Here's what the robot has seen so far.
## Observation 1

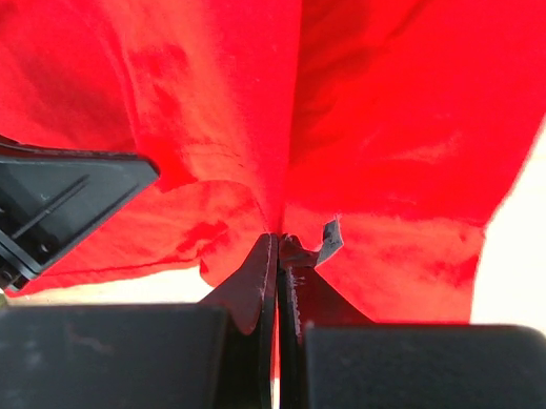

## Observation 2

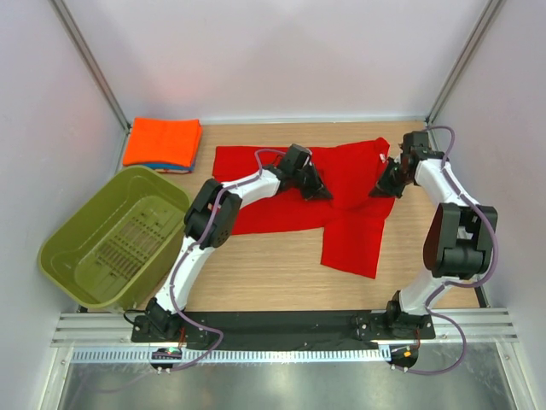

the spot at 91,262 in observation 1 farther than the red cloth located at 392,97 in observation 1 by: 21.9 centimetres
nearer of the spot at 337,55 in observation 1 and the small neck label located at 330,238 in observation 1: the small neck label located at 330,238 in observation 1
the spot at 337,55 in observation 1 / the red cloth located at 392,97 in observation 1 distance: 3.1 centimetres
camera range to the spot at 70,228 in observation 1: 22.4 centimetres
